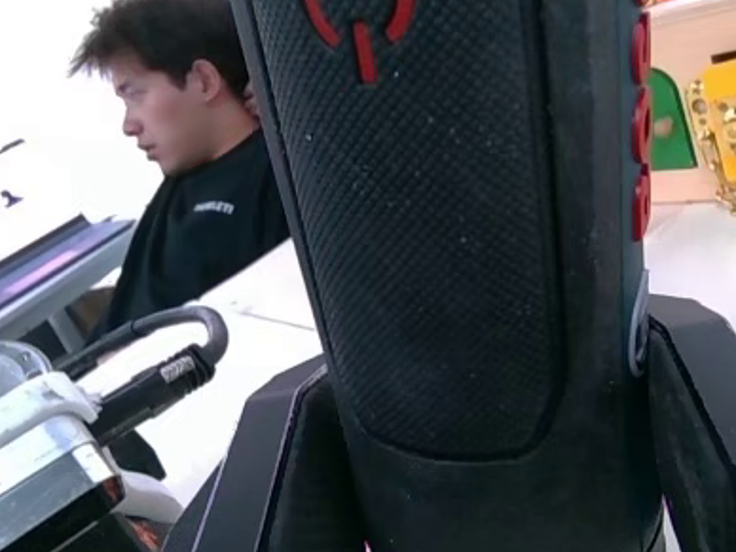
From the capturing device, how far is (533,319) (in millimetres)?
63

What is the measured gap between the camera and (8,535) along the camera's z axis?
0.486 feet

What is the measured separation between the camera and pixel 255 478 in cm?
6.9

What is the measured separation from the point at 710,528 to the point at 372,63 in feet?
0.15

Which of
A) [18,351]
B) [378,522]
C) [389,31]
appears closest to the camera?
[389,31]

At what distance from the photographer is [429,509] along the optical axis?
75 mm

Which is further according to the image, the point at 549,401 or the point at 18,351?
the point at 18,351

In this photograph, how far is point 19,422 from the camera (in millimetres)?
161

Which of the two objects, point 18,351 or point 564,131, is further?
point 18,351

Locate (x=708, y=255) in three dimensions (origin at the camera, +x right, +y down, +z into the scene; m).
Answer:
(0.184, -0.011, 0.389)

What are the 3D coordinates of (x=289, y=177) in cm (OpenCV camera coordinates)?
(-0.7, -0.9, 6.7)

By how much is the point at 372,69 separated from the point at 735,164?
1.307 ft

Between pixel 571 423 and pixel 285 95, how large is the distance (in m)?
0.04

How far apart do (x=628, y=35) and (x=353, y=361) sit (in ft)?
0.12

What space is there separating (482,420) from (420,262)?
0.054 feet

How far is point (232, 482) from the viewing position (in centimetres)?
6.9

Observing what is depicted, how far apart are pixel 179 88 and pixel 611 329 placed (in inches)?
39.32

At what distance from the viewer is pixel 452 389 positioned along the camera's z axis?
0.07 meters

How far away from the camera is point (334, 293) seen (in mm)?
68

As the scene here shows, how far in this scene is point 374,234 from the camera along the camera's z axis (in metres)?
0.06

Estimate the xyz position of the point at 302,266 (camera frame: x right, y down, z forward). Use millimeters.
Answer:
(-6, -1, 70)

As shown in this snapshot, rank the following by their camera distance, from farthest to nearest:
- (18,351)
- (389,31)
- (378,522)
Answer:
(18,351)
(378,522)
(389,31)
